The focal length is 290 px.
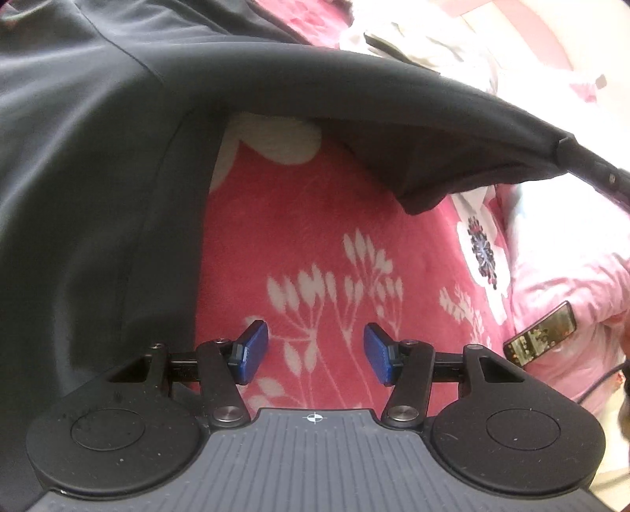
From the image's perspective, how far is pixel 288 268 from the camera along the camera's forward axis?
0.620 feet

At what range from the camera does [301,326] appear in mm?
183

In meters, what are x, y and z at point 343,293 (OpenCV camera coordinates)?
(0.019, 0.026, 0.213)

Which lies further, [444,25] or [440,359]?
[444,25]

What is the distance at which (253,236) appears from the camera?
180 millimetres

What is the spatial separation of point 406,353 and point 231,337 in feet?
0.32

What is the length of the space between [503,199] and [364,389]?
0.60 meters

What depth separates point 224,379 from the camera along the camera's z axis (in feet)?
0.25

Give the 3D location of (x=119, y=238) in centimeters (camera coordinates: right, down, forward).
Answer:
(-8.8, -0.9, 11.0)

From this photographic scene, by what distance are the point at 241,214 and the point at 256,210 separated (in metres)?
0.01

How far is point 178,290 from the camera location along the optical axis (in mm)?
134

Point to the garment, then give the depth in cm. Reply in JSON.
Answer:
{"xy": [99, 197], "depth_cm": 10.1}

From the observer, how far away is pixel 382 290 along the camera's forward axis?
24.1 cm

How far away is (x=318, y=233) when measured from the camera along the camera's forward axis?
0.700 ft

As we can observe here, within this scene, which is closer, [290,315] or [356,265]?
[290,315]

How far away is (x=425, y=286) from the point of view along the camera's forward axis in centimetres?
28.8

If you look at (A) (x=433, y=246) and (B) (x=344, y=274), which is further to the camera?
(A) (x=433, y=246)

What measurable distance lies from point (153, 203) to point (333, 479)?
0.432ft
